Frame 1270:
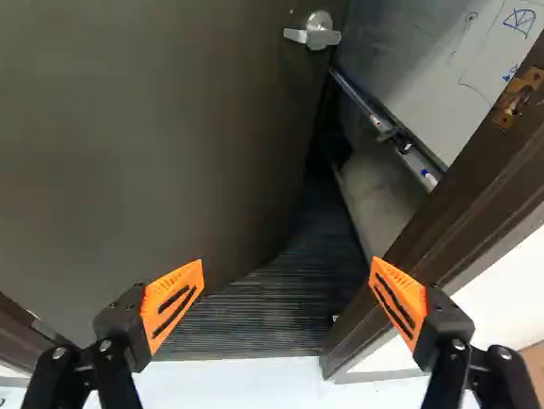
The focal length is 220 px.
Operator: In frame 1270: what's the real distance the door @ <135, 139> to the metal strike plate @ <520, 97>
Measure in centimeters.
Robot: approx 65.4 cm
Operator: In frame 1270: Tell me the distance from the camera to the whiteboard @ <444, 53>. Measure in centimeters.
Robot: Its depth is about 75.9 cm.
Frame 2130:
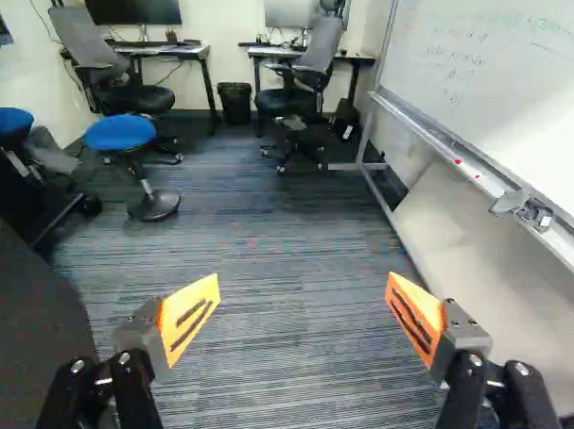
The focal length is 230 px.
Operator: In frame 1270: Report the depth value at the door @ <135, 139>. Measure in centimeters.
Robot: I'd estimate 51.4 cm.
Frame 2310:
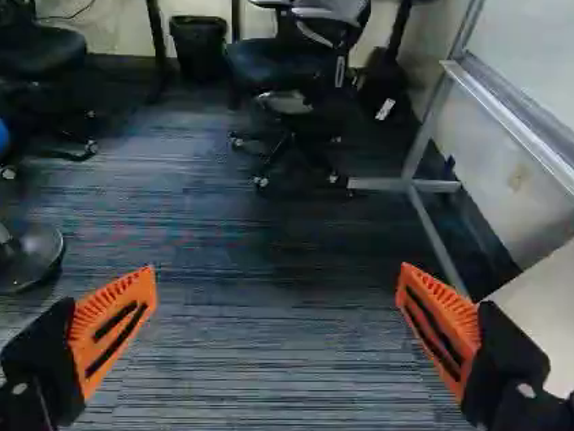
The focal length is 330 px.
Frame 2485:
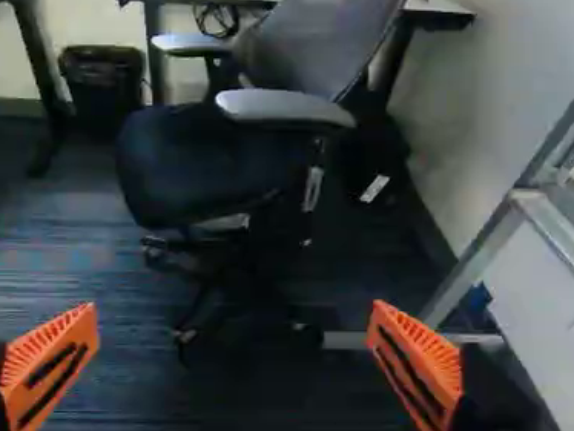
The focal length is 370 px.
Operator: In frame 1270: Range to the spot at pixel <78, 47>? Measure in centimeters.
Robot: Its depth is about 38.3 cm.
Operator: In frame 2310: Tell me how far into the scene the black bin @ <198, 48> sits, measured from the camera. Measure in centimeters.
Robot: The black bin @ <198, 48> sits about 211.7 cm away.
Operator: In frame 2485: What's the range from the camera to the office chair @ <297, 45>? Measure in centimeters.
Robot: Estimated at 84.2 cm.
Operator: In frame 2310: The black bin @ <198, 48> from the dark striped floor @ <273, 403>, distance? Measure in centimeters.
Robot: About 211.3 cm, straight-line.
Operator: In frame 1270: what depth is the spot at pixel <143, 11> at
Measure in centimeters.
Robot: 39.7 cm or so.
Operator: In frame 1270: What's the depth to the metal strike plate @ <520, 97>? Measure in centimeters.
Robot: 25.0 cm.
